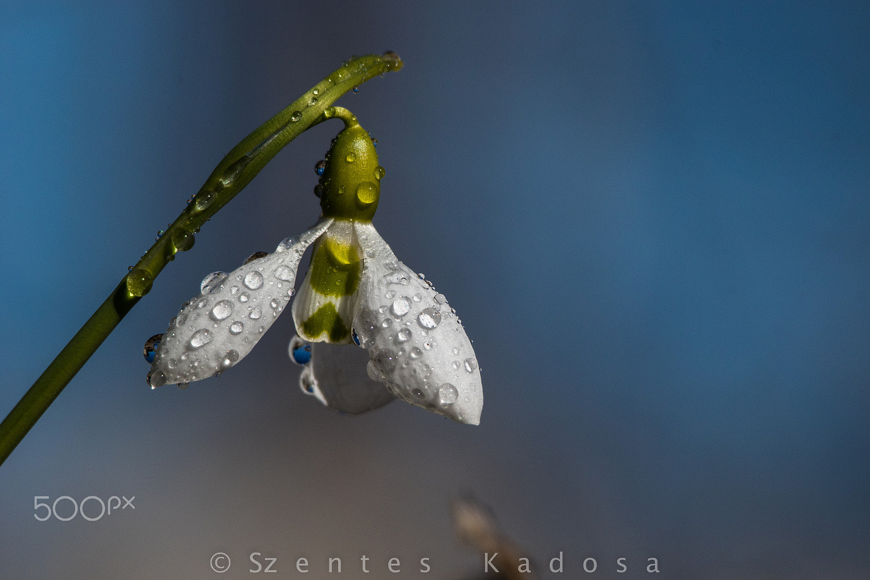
[request] Using depth, how far is the drooping white flower near column 334, row 308 from the white petal near column 414, row 336?
[reply] 0.011 m
[request] Tell me the distance between the point at column 463, row 407 and the point at column 443, row 319.
[reply] 0.008 m
[request] Depth estimate for the drooping white flower near column 334, row 308, please.
1: 0.069 m
2: 0.135 m
3: 0.018 m
4: 0.036 m
[reply] 1
[request] Range to the green bud sheath?
1: 0.039 m
2: 0.120 m
3: 0.069 m
[reply] 3
